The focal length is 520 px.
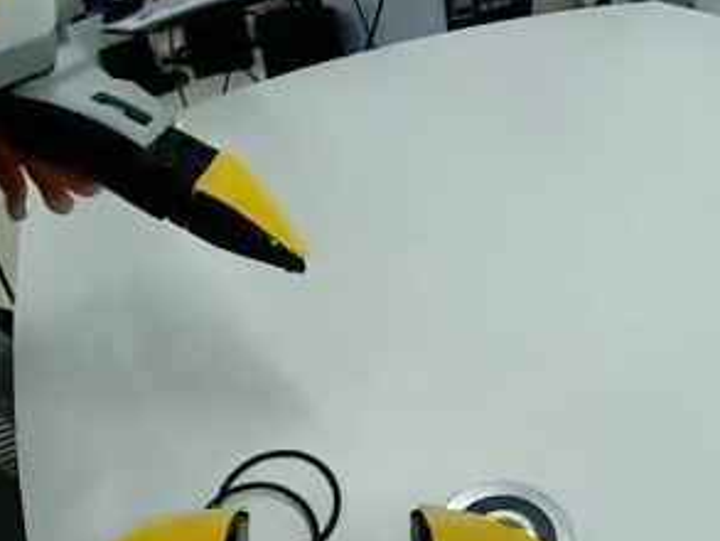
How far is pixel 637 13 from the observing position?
766 mm

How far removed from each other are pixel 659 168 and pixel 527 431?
0.771 feet

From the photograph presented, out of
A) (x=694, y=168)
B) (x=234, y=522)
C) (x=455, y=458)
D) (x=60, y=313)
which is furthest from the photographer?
(x=694, y=168)

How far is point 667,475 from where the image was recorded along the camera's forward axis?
0.147 metres

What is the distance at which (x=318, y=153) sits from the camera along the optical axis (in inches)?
15.01

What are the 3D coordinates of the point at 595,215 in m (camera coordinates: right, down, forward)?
(0.134, -0.031, 0.273)

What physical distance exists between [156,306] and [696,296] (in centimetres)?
27.1

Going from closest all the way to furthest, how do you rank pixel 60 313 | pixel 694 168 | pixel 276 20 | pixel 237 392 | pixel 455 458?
pixel 455 458 < pixel 237 392 < pixel 60 313 < pixel 694 168 < pixel 276 20

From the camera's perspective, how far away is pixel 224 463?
0.177 metres

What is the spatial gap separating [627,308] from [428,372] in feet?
0.319

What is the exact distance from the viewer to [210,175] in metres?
0.171

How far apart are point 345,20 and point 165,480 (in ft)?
8.564

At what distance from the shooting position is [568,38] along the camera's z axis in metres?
0.609

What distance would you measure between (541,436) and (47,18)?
0.748 feet

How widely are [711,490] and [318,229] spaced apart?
23.6cm

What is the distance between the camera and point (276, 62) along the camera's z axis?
2553 mm

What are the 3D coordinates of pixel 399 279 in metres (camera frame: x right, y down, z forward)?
(0.019, 0.004, 0.251)

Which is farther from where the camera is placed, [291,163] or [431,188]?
[291,163]

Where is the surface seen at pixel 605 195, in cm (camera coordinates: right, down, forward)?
(14.8, -4.4, 28.8)

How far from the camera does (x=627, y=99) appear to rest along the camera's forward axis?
0.414 m

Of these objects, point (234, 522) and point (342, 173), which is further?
point (342, 173)

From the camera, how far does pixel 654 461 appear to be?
152 millimetres

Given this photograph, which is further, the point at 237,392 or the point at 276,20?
the point at 276,20
